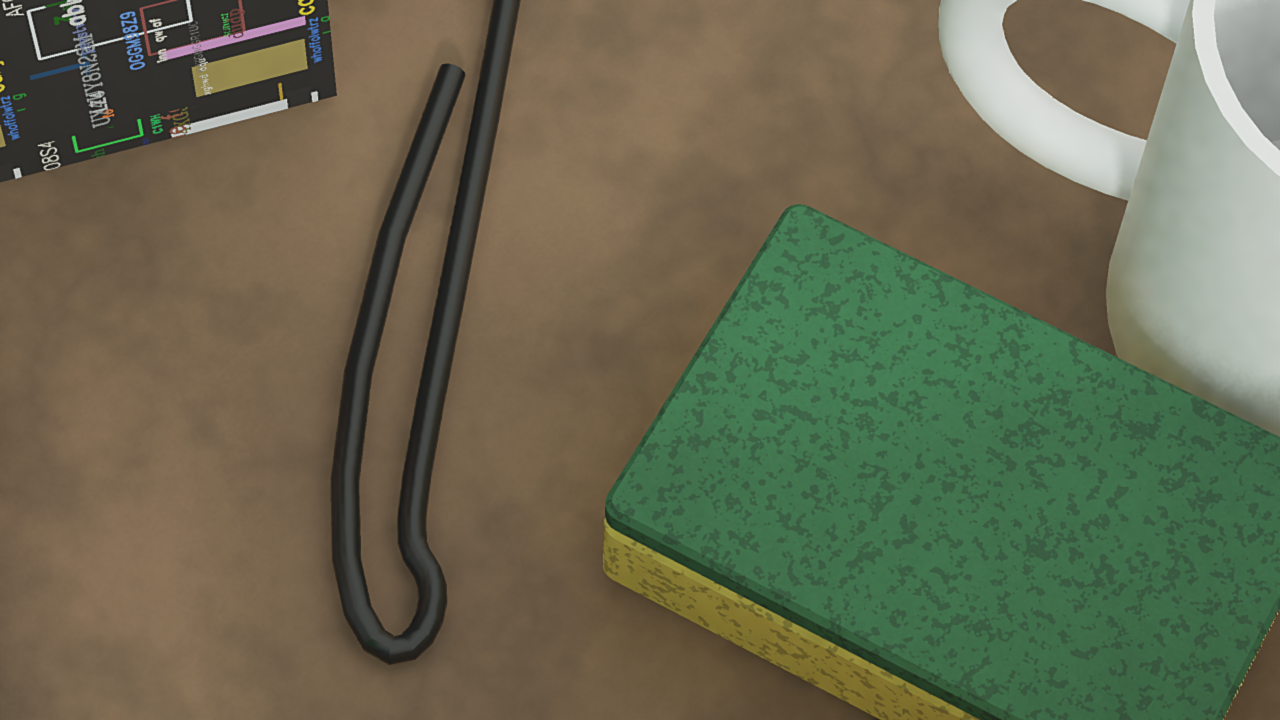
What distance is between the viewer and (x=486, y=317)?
0.552m

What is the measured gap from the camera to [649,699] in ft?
1.715

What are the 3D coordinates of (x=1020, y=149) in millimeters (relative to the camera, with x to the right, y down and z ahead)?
(60, -33, 545)

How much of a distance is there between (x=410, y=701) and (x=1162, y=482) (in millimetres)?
118

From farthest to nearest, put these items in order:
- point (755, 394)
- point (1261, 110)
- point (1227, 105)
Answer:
point (1261, 110)
point (755, 394)
point (1227, 105)

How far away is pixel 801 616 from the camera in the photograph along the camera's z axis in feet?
1.652

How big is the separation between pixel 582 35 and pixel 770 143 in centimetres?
3.7

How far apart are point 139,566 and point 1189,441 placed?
16.2cm

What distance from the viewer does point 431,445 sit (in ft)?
1.762

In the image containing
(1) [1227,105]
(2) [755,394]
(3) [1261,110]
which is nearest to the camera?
(1) [1227,105]

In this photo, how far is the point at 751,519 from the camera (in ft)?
1.670

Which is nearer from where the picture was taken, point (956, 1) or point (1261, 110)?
point (956, 1)

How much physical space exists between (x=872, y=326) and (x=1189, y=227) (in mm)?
52

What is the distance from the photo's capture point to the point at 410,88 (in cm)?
57.1

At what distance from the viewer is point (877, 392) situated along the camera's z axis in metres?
0.519

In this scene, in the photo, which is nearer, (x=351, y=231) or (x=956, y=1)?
(x=956, y=1)

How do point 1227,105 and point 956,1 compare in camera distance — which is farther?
point 956,1

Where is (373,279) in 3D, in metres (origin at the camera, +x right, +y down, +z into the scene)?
(-0.043, -0.013, 0.550)

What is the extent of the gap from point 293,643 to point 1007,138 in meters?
0.137

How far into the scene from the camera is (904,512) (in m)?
0.510

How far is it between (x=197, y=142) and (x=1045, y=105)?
13.9 cm

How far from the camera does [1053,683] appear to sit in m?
0.498

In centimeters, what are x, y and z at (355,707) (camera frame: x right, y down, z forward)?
(-4.3, 5.3, 52.1)
